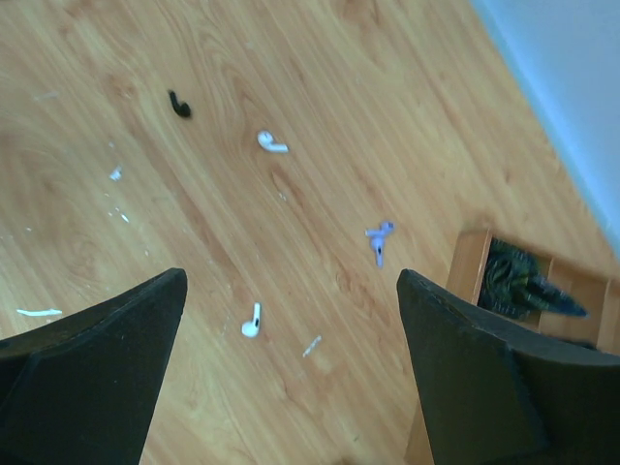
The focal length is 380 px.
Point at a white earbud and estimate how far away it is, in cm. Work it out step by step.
Position in the image: (265, 138)
Opposite edges: (257, 133), (282, 152)
Size in pixels = sqrt((282 - 257)^2 + (152 - 133)^2) = 31 px
Actual size ≈ 3.1 cm
Depth = focal length * actual size / size in pixels = 380 * 3.1 / 31 = 38.0 cm
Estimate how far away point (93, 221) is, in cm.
34.3
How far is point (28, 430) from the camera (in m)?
0.067
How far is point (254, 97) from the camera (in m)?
0.395
